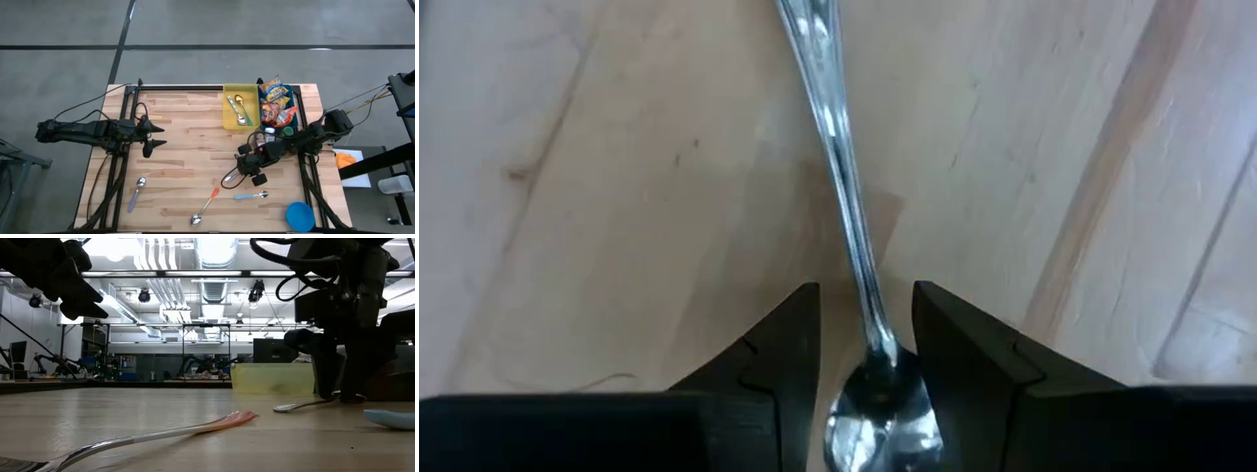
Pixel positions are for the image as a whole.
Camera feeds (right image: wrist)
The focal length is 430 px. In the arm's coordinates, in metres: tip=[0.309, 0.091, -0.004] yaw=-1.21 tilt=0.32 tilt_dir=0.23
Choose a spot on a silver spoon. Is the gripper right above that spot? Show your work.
Silver spoon: pixel (841, 149)
Where the gripper would land: (873, 302)
Error right in the image ≈ -0.009 m
Error up in the image ≈ 0.041 m
Image right, in the arm's axes = (cos(yaw), sin(yaw)) = (cos(-1.21), sin(-1.21)) = (0.353, -0.936)
Image up, in the arm's axes = (-sin(yaw), cos(yaw)) = (0.936, 0.353)
Move = error right · image right + error up · image up = -0.009 · (0.353, -0.936) + 0.041 · (0.936, 0.353) = (0.035, 0.023) m
Goal = tip + move = (0.309, 0.091) + (0.035, 0.023) = (0.344, 0.114) m
Length of the move = √(0.035² + 0.023²) = 0.042 m
Lined up (within 0.02 m)? 0.042 ≥ 0.02, so no
